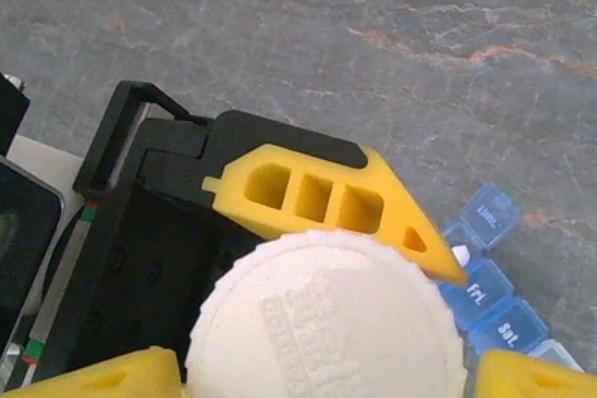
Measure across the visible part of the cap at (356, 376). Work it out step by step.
True size ≈ 4.0 cm
Opposite edges: (187, 376), (466, 376)
Apparent size = 466 - 187 = 279 px
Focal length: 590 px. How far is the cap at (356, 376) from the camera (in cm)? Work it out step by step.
Distance = focal length · true size / apparent size = 590 · 4.0 / 279 = 8.5 cm
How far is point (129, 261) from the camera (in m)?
0.146
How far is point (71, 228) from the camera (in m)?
0.148
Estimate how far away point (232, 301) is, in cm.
8.6
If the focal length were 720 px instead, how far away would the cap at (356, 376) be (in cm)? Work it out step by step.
Distance = focal length · true size / apparent size = 720 · 4.0 / 279 = 10.3 cm
